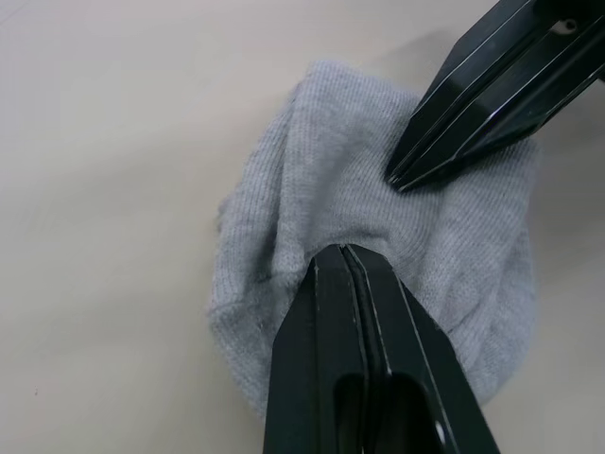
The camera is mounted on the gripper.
### Report the depth value at the spot at 337,327. Tell me briefly.
Estimated at 6.3 cm.

### At what distance from the camera does the spot at 502,387 appear? Tell me briefly.
8.8 cm from the camera.

### depth of the spot at 389,170
Answer in a sentence.
I'd say 10.4 cm.

### the depth at the spot at 593,63? Tell me briefly.
Somewhere near 9.4 cm.

### Between the spot at 368,101 and the spot at 593,63, what's the distance? Tell me briefly.
Around 5.7 cm, point to point.

